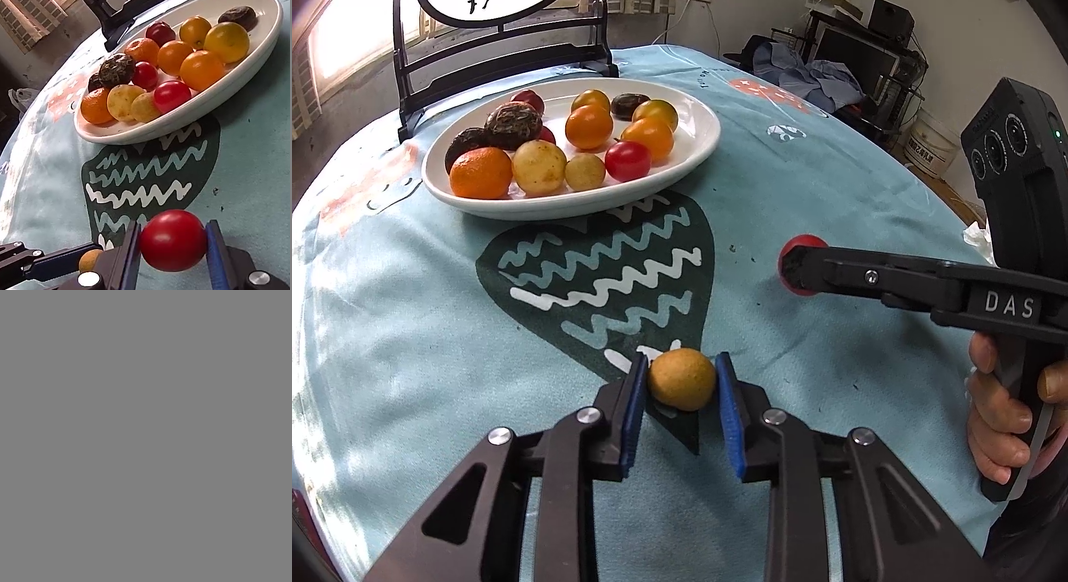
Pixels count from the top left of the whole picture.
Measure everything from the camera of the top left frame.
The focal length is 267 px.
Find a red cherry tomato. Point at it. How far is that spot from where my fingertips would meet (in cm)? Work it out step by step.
Where the fingertips would meet: at (177, 235), depth ≈ 12.9 cm
Red cherry tomato: at (172, 240), depth ≈ 10.8 cm
Ahead = object depth - fingertip depth = 10.8 - 12.9 = -2.1 cm
Right of the fingertips ≈ -0.2 cm
Down from the fingertips ≈ -0.4 cm
Straight-line distance = √(ahead² + right² + down²) = √((-2.1)² + (-0.2)² + (-0.4)²) = 2.1 cm
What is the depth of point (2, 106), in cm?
142.3
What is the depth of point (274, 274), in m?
0.12
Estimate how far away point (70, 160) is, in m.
0.30
